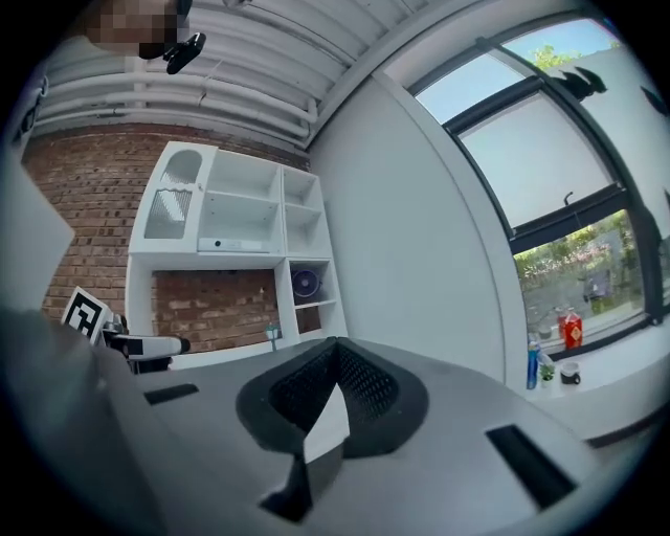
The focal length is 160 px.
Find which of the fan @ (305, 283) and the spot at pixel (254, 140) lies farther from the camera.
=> spot at pixel (254, 140)
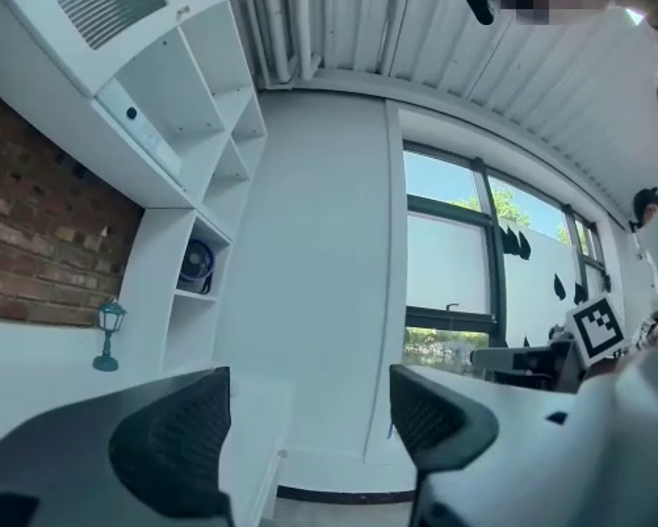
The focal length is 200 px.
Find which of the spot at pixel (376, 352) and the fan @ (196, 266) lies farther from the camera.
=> spot at pixel (376, 352)
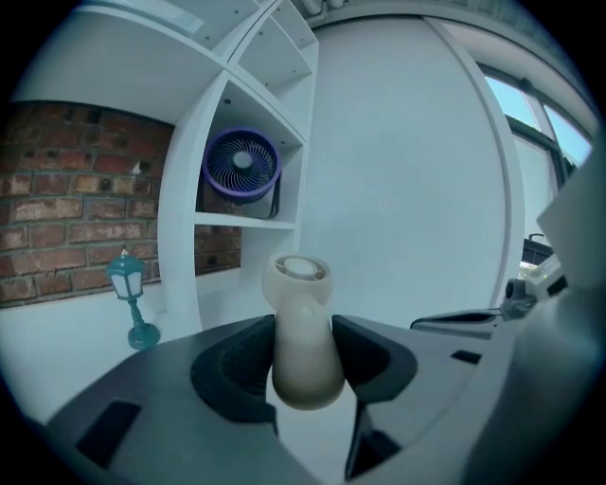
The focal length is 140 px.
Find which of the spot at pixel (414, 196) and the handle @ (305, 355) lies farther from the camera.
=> spot at pixel (414, 196)
